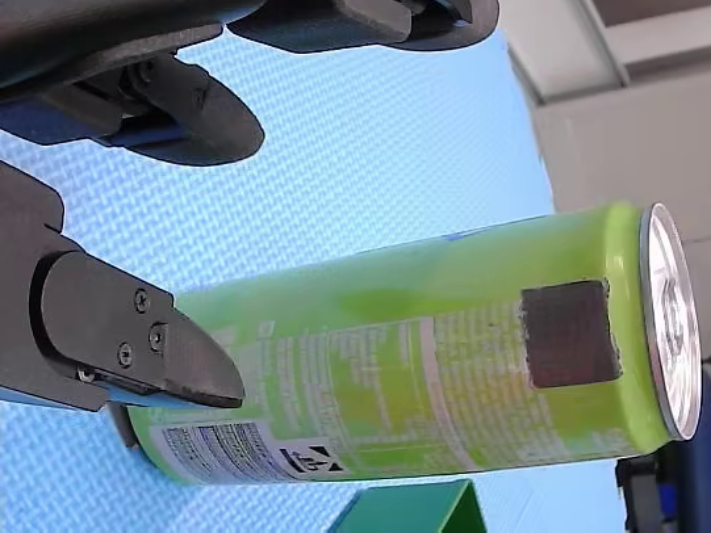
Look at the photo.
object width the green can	2 inches
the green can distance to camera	7 inches
